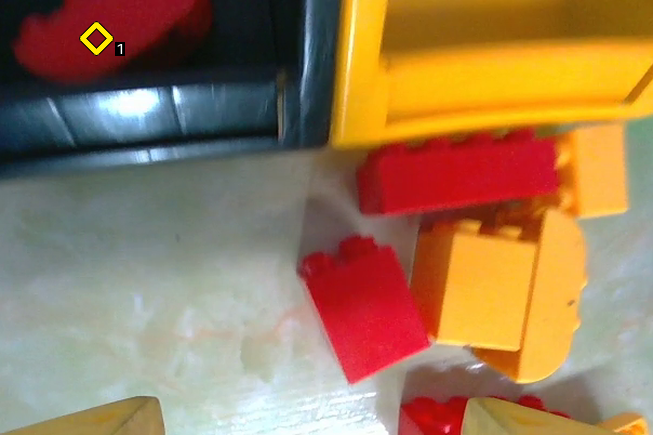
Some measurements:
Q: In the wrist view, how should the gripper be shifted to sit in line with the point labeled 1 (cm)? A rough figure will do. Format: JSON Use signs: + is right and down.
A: {"right_cm": -6, "down_cm": -7}
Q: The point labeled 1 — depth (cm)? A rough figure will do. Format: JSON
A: {"estimate_cm": 12}
